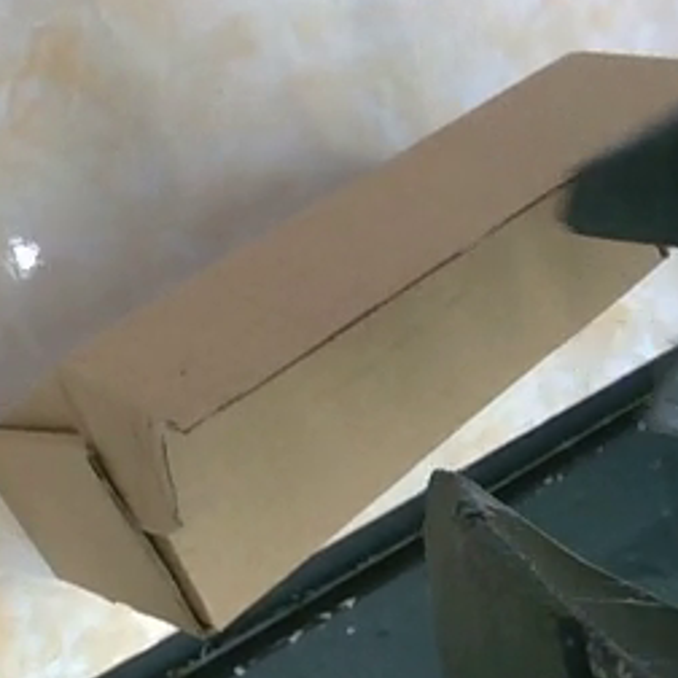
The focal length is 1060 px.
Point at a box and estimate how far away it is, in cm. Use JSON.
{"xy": [195, 453], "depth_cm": 20.1}
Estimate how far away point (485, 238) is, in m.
0.224
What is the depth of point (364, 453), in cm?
23.3
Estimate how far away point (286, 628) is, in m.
0.345
